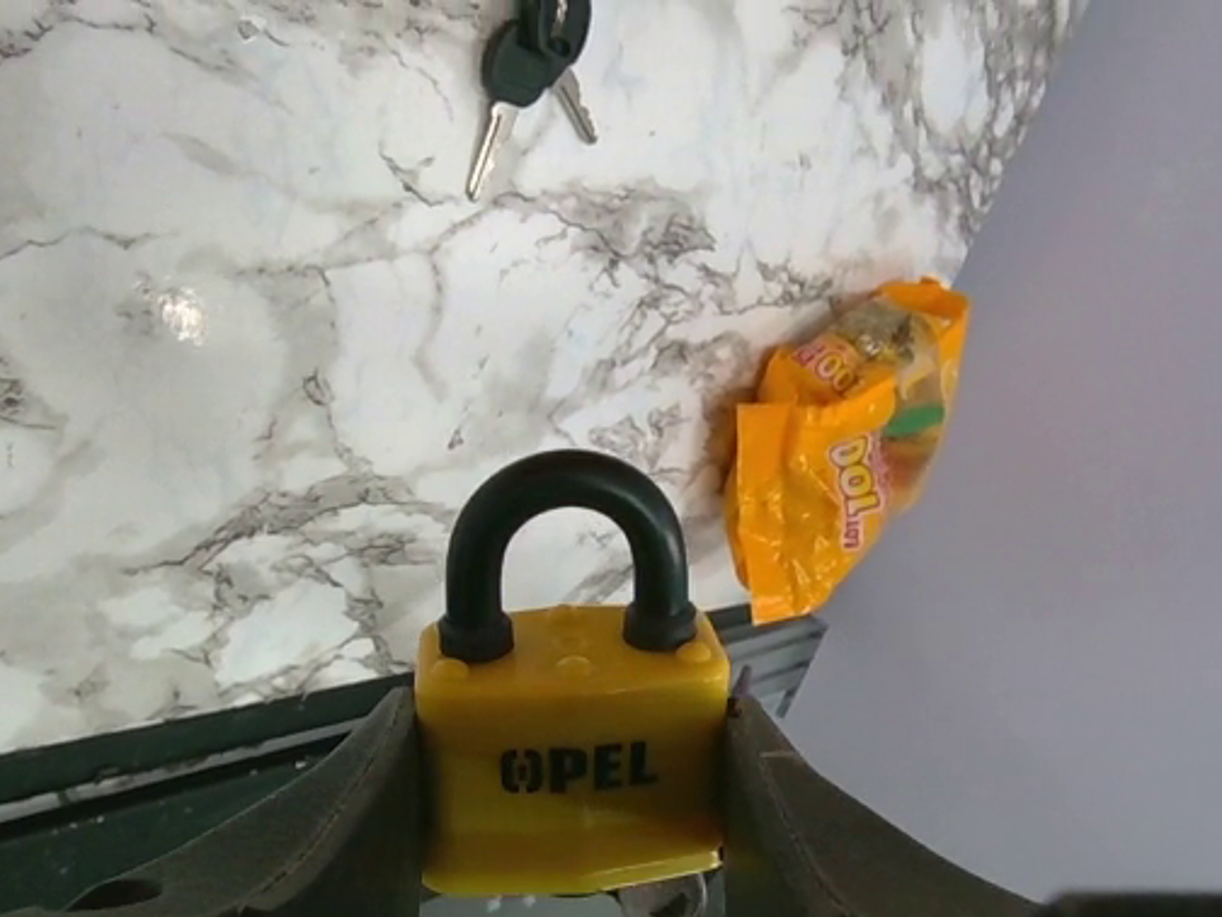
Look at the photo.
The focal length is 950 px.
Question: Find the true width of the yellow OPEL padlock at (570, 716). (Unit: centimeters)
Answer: 4.3 cm

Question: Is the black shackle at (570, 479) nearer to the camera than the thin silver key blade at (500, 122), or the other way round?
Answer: the black shackle

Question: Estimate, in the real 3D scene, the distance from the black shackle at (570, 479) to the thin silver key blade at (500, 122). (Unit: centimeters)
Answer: 22.3 cm

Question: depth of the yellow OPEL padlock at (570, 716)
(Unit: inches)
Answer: 5.1 in

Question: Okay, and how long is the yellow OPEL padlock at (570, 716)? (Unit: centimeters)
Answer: 6.3 cm

